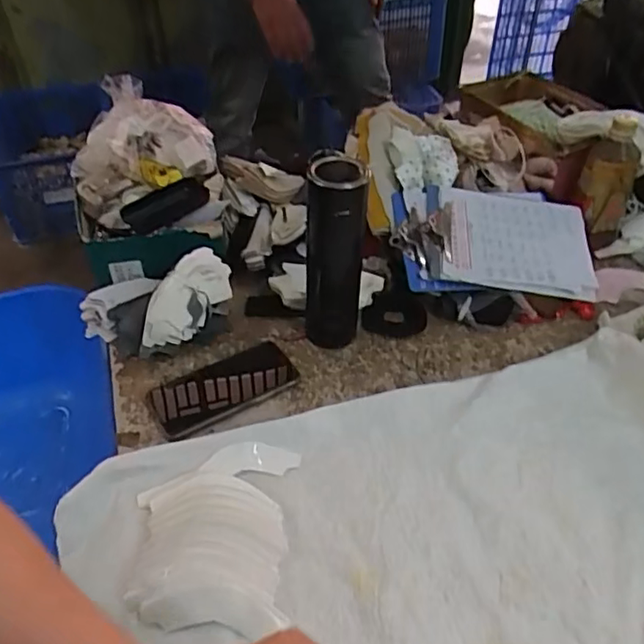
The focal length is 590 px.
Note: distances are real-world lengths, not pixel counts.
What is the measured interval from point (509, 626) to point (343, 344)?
0.350 m

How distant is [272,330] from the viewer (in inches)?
29.08

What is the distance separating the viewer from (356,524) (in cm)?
54.5

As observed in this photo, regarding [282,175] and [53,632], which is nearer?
[53,632]

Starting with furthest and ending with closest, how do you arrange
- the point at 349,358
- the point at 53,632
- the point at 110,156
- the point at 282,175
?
the point at 282,175
the point at 110,156
the point at 349,358
the point at 53,632

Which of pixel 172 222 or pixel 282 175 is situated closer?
pixel 172 222

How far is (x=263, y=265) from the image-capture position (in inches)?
31.20

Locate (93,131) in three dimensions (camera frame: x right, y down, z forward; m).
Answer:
(-0.349, -0.291, 0.896)

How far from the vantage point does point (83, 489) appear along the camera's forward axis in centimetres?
56.7

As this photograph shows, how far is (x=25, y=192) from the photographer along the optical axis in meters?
1.987

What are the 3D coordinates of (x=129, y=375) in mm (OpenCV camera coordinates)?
(-223, 62, 679)

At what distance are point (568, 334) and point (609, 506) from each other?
0.248m

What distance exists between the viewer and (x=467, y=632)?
1.590 ft

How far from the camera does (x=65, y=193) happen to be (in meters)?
1.929

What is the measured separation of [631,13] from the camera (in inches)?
38.00

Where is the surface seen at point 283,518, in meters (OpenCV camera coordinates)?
(-0.036, 0.182, 0.541)

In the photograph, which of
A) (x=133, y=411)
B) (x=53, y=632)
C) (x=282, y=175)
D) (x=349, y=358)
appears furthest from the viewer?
(x=282, y=175)

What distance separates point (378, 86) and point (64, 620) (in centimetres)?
187.0

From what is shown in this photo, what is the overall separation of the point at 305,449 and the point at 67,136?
2.061 meters

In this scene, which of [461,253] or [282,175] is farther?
[282,175]

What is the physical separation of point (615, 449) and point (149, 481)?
0.475 m

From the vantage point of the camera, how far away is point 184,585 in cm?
47.9

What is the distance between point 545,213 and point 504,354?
0.787 feet
